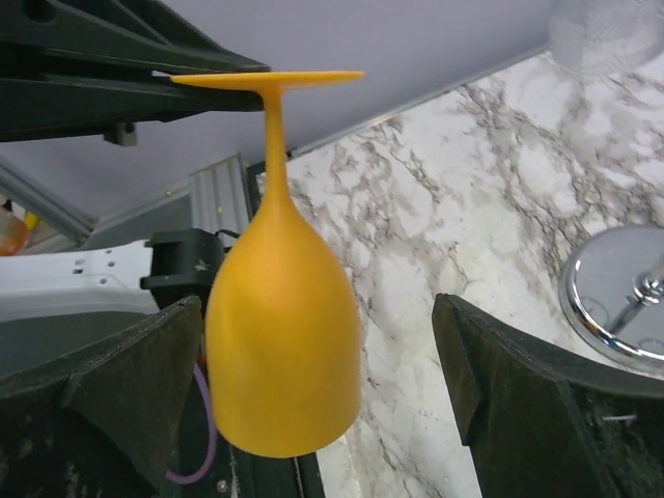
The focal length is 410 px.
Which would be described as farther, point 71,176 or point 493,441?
point 71,176

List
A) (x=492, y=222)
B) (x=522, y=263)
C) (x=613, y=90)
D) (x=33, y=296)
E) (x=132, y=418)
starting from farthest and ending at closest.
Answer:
(x=613, y=90) > (x=492, y=222) > (x=522, y=263) > (x=33, y=296) > (x=132, y=418)

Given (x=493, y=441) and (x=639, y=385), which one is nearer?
(x=639, y=385)

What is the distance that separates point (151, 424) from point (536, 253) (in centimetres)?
42.9

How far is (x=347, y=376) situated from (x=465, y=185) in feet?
1.27

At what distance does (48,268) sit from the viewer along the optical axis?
1.243 ft

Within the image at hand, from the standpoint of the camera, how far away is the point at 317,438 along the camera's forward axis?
0.18 metres

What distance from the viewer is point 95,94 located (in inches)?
5.98

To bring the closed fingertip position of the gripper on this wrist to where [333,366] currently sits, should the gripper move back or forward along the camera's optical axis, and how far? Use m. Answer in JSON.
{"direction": "forward", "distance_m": 0.032}

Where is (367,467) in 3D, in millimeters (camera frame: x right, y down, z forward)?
(31, 204, 383)

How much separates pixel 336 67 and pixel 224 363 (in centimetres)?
52.4

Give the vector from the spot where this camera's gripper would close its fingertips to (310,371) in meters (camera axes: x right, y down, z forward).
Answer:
(-0.005, 0.032, 0.026)

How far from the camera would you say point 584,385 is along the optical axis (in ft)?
0.22

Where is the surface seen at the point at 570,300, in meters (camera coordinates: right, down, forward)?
(0.227, 0.047, 0.390)

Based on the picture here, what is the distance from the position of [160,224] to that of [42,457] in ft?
2.06

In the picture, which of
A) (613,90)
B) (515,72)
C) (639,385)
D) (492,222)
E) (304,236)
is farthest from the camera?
(515,72)

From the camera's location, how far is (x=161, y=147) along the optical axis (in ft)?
2.07

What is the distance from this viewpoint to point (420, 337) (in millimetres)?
431

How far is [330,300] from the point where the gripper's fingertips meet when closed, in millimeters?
29

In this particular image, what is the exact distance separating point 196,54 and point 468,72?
1.950 feet

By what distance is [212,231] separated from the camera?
1.977 ft

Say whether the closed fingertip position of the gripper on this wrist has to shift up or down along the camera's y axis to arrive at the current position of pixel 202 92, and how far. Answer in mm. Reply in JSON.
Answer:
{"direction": "up", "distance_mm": 82}

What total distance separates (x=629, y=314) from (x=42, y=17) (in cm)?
45.3

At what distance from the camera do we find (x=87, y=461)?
81 mm

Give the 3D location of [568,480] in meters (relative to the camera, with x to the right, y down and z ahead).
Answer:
(0.040, 0.039, 0.069)

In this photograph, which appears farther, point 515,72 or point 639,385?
point 515,72

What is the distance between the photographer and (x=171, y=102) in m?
0.16
